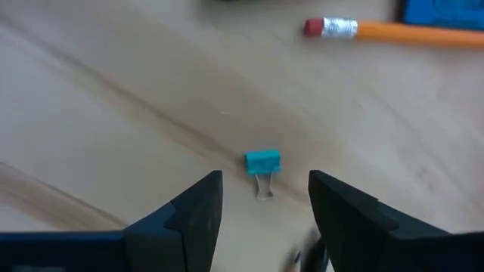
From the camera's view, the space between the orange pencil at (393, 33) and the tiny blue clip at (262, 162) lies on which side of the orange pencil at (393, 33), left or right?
left
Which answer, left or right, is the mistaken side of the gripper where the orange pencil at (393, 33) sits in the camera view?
left
